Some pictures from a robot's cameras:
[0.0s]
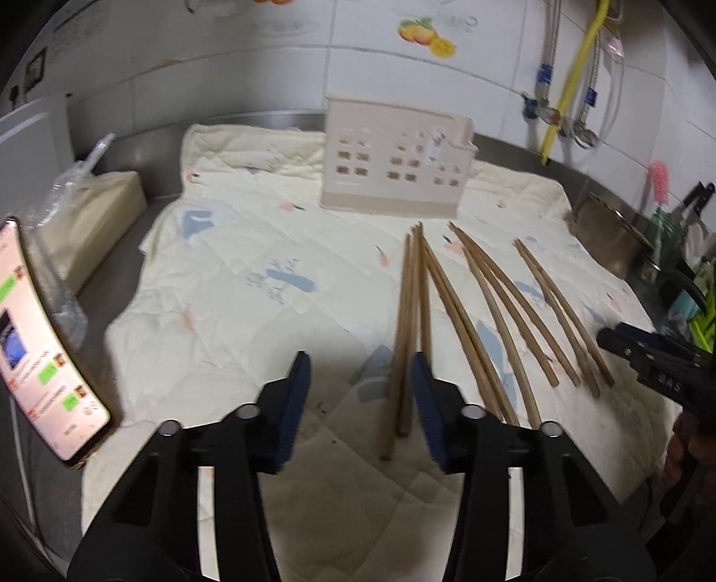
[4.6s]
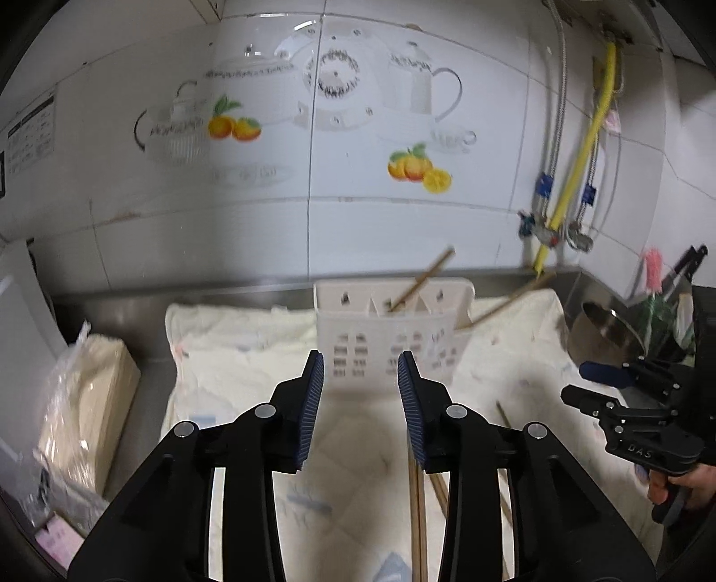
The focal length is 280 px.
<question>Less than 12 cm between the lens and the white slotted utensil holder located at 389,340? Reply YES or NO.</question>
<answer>NO</answer>
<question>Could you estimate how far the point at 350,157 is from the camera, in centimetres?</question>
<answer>31.2</answer>
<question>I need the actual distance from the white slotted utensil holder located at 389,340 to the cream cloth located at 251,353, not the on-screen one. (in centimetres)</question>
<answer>20.2</answer>
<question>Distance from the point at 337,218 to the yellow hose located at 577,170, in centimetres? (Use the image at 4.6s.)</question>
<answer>43.4</answer>
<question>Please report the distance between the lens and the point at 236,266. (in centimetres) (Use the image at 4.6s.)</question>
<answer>34.7</answer>
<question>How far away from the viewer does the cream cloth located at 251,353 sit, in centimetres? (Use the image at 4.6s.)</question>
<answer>35.9</answer>
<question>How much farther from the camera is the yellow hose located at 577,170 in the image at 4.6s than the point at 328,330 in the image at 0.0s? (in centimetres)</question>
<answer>14.4</answer>
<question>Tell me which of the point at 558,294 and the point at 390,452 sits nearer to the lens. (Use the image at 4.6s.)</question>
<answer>point at 390,452</answer>
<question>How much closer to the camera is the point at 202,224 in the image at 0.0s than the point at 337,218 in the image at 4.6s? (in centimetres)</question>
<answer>8.0</answer>
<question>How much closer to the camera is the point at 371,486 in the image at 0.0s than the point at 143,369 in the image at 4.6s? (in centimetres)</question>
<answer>20.4</answer>
